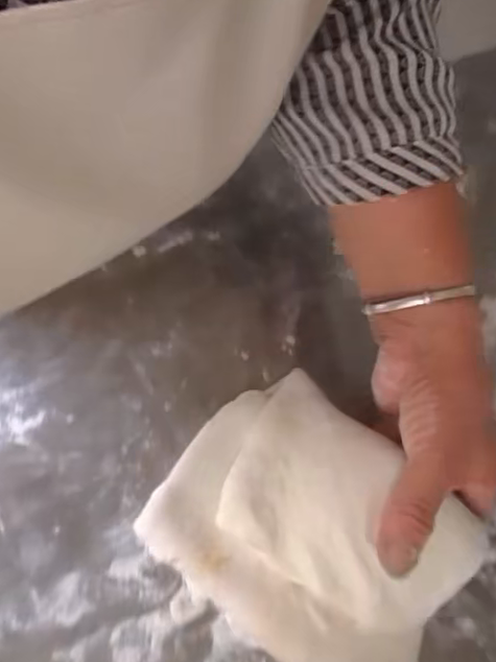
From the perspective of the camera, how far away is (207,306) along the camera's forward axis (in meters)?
0.45

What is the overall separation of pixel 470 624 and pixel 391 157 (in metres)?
0.29

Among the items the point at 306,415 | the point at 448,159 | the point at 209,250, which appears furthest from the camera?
the point at 209,250

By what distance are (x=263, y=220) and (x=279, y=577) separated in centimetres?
24.6

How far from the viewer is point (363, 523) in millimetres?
366

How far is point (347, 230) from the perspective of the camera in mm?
386

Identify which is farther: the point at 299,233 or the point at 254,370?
the point at 299,233

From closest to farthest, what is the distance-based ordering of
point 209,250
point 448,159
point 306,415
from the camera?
point 448,159
point 306,415
point 209,250

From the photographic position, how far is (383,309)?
383 mm

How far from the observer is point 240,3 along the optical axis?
0.738 ft

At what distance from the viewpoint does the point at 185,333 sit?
1.425 ft

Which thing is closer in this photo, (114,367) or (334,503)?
(334,503)

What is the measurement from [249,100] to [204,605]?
276 millimetres

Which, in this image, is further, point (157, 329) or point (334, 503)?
point (157, 329)

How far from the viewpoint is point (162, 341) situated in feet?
1.41

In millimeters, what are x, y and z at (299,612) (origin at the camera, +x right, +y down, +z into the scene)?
(27, 153, 370)

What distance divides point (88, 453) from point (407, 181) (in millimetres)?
244

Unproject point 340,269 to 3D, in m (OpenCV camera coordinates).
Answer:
(0.069, -0.046, 0.485)

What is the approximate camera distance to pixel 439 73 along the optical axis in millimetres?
357

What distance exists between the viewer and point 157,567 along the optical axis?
0.38 meters

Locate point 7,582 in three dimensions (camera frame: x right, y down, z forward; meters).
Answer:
(-0.132, 0.137, 0.361)

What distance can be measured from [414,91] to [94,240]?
196 millimetres

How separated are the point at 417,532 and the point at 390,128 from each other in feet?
0.70
